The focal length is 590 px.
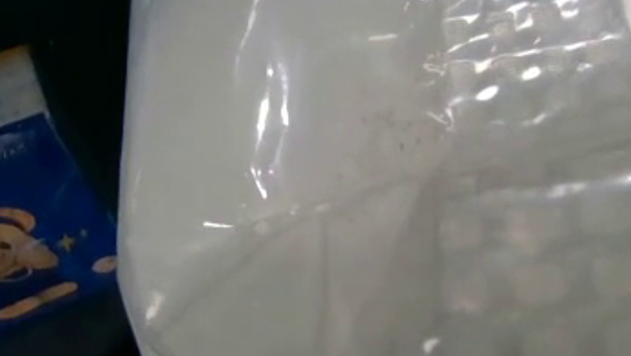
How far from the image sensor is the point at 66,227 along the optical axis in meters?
0.31

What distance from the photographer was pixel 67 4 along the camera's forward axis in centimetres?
50.5

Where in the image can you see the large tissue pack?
(515, 253)

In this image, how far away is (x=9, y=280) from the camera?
1.060 feet

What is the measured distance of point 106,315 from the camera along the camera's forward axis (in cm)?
36.2

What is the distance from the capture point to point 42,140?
0.26 metres

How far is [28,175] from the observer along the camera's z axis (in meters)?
0.27

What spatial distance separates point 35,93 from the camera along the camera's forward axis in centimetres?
26.3
